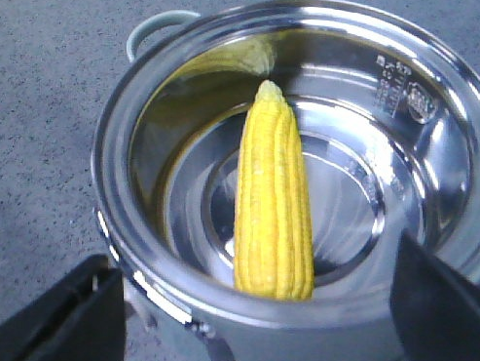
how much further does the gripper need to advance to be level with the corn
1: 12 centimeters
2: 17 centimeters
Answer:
2
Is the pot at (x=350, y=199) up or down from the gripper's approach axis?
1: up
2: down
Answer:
2
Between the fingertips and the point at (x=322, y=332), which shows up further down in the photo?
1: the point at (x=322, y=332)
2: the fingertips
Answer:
1
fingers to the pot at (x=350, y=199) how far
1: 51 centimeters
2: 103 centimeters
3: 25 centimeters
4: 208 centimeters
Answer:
3
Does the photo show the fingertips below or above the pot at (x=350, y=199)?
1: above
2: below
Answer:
2
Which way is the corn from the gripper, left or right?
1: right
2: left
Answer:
1
